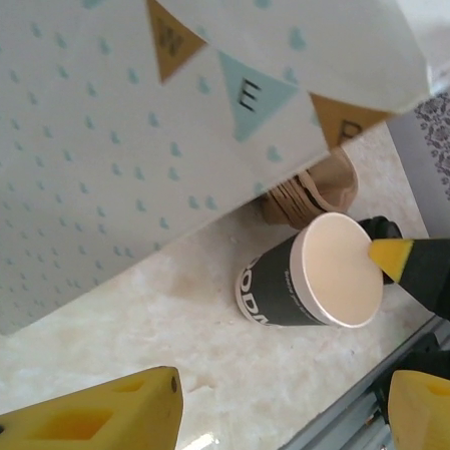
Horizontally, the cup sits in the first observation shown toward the right.
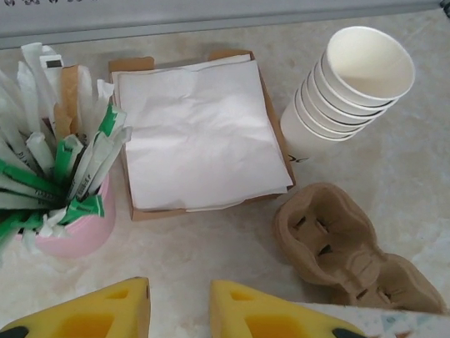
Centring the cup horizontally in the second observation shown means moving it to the left.
